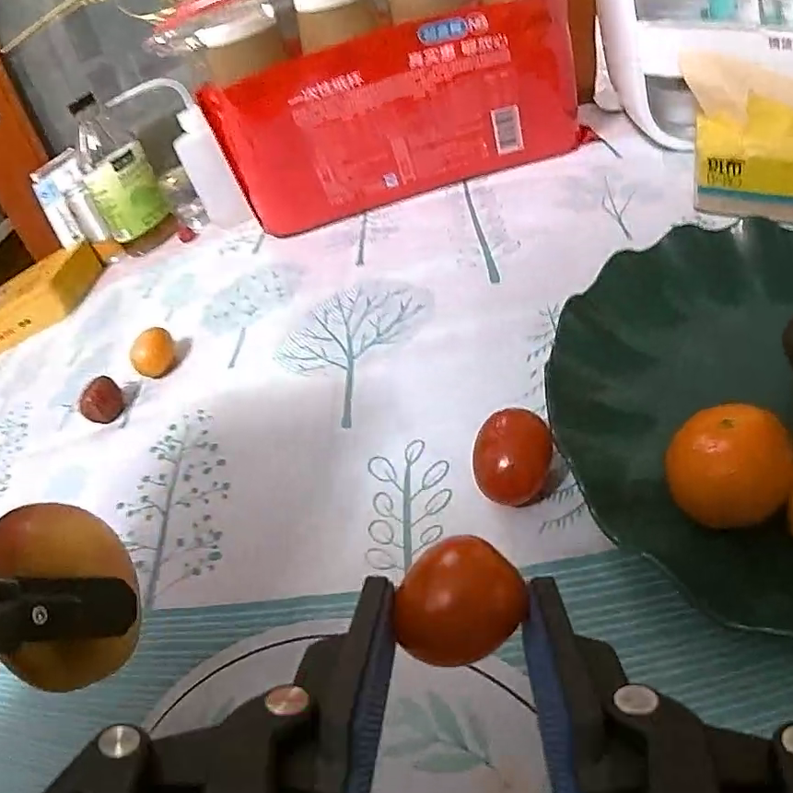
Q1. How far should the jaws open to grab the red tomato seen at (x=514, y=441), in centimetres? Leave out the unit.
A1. 2.9

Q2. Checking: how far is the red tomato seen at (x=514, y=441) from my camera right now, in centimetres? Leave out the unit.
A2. 20.5

